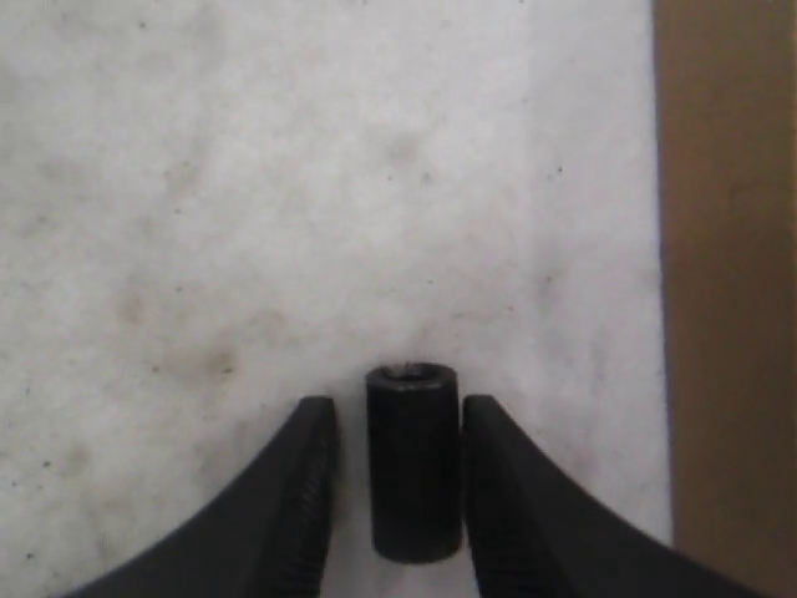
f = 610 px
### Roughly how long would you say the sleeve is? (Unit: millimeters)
36 millimetres

